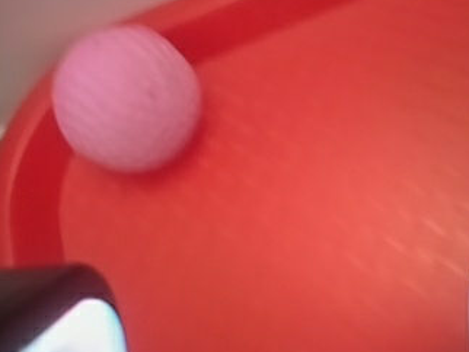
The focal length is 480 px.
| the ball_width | 4.2 centimeters |
